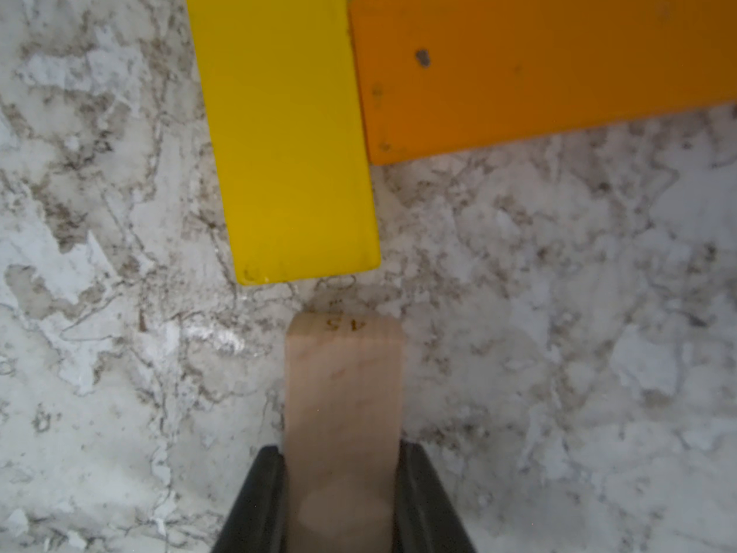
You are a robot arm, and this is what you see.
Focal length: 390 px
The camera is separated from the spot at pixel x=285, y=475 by 9 cm.
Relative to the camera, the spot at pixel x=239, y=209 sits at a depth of 8 cm.
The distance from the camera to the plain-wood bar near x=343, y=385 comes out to 8 cm.
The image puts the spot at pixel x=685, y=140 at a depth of 9 cm.
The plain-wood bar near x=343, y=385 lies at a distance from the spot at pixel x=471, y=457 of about 4 cm.
